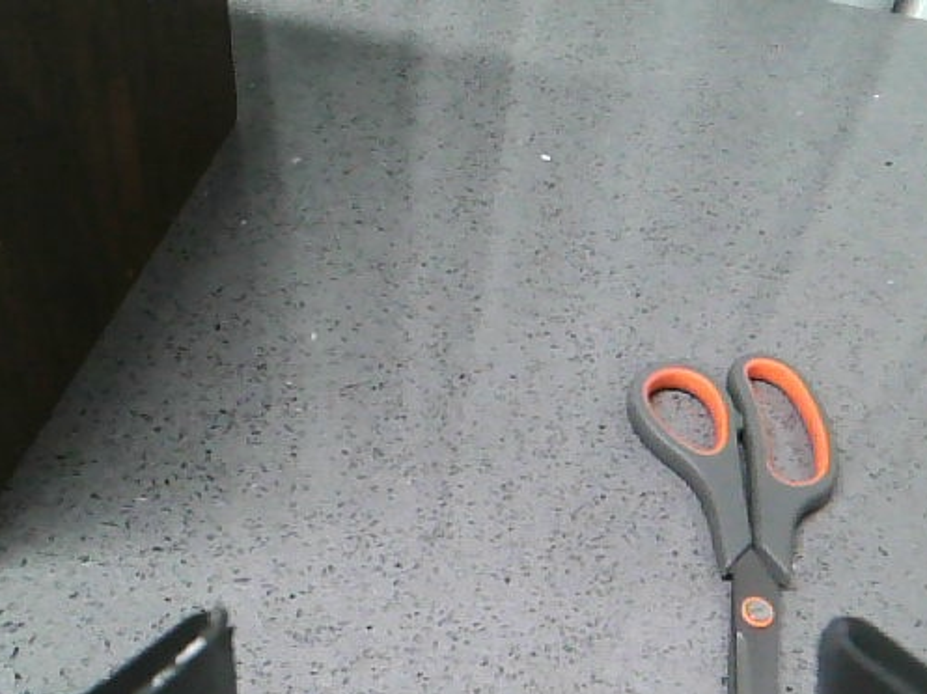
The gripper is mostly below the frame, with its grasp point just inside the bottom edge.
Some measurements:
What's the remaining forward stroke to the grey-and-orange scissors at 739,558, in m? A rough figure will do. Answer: 0.17
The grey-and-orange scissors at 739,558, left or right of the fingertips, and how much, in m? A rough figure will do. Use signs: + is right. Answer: 0.07
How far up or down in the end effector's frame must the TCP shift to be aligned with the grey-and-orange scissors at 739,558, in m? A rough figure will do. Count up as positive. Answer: -0.08
